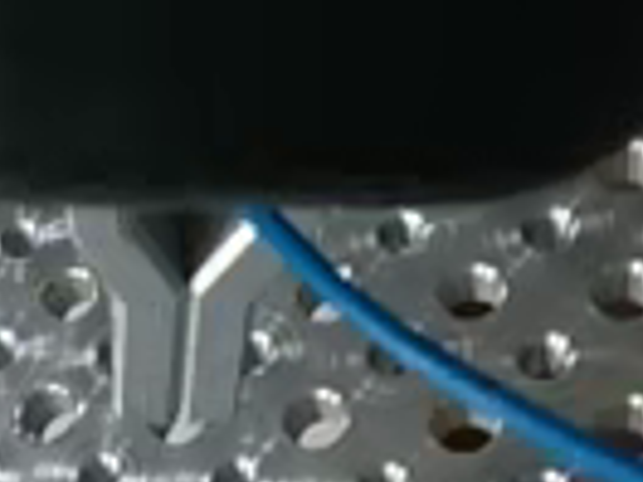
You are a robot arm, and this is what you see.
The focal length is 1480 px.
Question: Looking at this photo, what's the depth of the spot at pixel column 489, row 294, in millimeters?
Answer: Roughly 217 millimeters.

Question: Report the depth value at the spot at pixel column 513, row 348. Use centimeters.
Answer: It's 21.1 centimeters away.

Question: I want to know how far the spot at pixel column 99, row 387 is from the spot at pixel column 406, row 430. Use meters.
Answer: It's about 0.046 meters.

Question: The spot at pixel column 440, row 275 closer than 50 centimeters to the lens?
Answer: yes

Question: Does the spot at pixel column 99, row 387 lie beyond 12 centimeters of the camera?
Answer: yes

